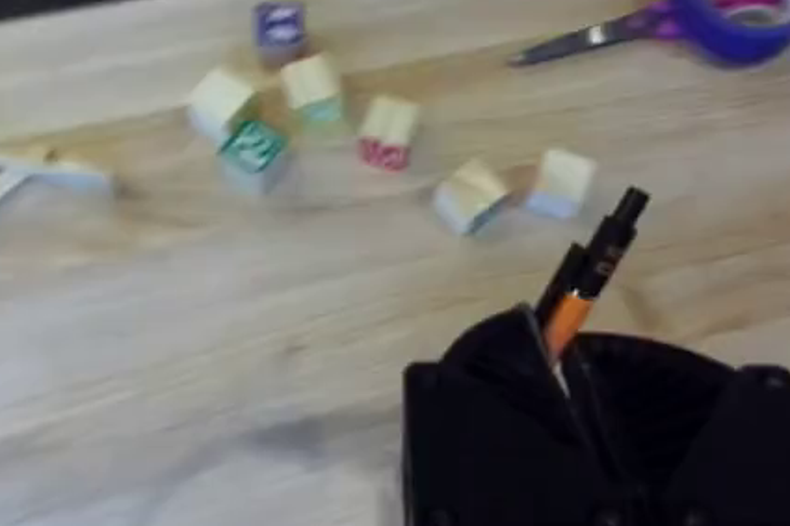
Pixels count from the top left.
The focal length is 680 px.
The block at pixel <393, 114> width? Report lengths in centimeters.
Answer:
approx. 3 centimeters
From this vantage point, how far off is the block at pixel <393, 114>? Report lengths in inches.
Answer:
approx. 17 inches
